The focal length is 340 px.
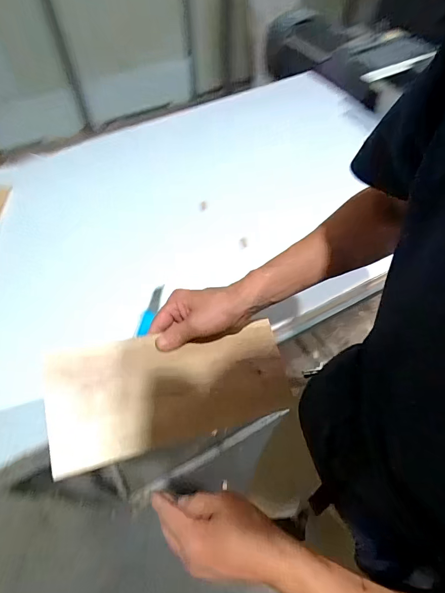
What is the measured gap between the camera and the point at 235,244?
4.494 ft

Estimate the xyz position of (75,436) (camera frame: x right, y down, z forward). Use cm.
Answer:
(-15.4, 14.8, 35.0)

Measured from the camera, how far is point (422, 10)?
1.151m

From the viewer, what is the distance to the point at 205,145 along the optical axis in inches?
42.82

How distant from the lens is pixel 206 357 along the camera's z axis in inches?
17.41

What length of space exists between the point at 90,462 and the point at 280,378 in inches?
9.89

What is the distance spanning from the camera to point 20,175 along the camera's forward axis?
2.949ft

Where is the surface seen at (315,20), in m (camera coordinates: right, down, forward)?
(0.395, -1.177, 1.516)

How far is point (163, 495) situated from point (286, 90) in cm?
116.4

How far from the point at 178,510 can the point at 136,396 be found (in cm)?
12.7

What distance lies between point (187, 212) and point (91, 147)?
385 millimetres

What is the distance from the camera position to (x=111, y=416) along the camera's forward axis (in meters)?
0.367

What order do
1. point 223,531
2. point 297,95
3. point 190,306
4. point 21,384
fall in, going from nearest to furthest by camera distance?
point 223,531
point 190,306
point 21,384
point 297,95

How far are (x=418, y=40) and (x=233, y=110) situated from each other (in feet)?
2.226

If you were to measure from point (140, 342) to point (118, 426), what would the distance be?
100 mm

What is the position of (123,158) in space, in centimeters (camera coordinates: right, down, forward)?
(-30.3, -42.2, 105.8)

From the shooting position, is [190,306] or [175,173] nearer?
[190,306]

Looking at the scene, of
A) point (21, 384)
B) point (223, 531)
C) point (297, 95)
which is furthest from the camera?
point (297, 95)

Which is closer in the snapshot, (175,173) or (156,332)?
(156,332)

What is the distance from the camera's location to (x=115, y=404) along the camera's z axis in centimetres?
37.3

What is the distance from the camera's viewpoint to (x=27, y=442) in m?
0.481

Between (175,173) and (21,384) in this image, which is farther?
(175,173)

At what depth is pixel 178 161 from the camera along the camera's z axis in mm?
1119
